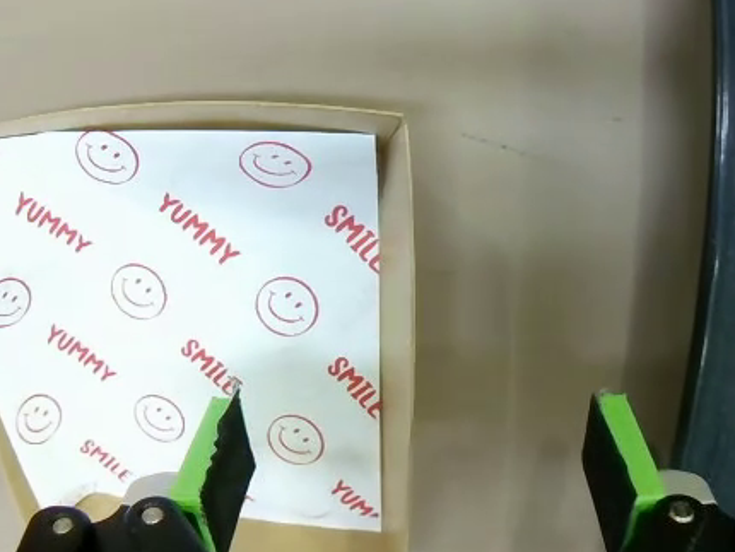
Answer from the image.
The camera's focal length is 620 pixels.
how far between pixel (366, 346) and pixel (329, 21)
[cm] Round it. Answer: Around 9 cm.
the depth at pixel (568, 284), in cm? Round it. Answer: Around 16 cm.
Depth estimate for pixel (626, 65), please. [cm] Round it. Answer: Around 14 cm.
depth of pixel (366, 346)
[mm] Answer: Around 176 mm.
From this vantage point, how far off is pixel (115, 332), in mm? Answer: Around 183 mm.
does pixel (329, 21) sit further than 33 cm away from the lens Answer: No.
